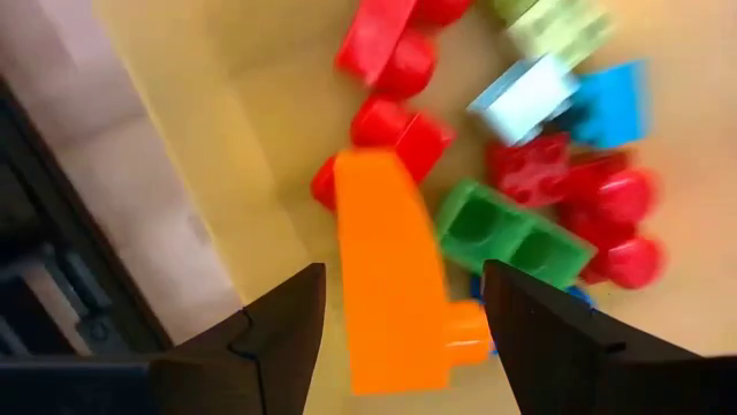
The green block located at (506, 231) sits 6.4 in from the camera.
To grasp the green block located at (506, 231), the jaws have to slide right.
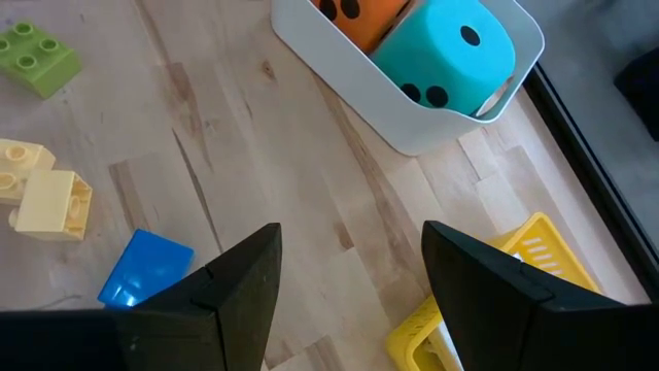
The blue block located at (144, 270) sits 6.7 in from the camera.
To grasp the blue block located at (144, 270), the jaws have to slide left.
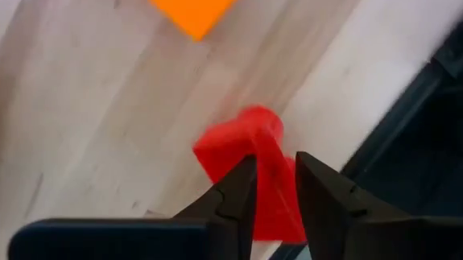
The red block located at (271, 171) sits 4.3 in from the camera.
